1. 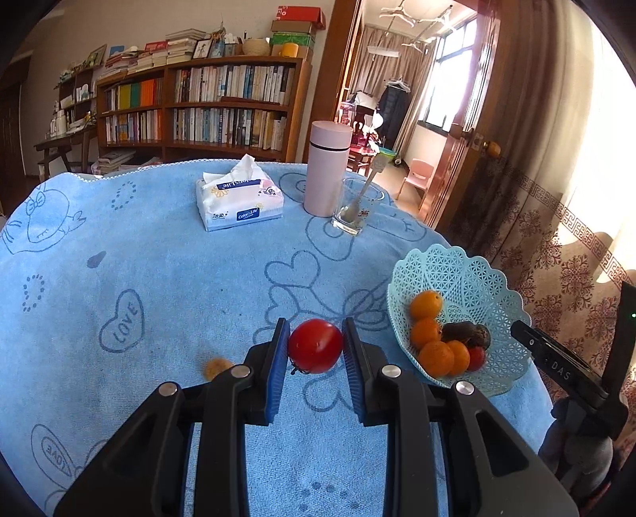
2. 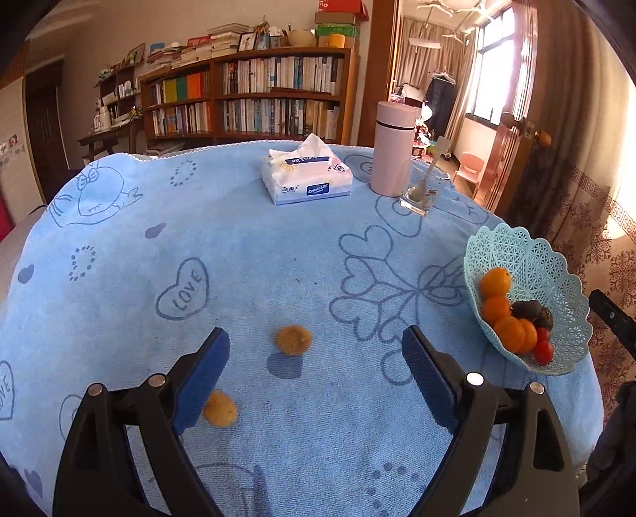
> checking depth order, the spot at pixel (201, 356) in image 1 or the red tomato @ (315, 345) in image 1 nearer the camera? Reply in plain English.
The red tomato @ (315, 345) in image 1, by the look of it.
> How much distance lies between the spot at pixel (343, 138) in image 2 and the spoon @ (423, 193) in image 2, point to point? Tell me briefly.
Roughly 94.1 cm.
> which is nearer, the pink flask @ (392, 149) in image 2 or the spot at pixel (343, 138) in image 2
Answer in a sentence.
The pink flask @ (392, 149) in image 2 is the nearer one.
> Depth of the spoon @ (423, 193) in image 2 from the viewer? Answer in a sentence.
It's 34.9 cm away.
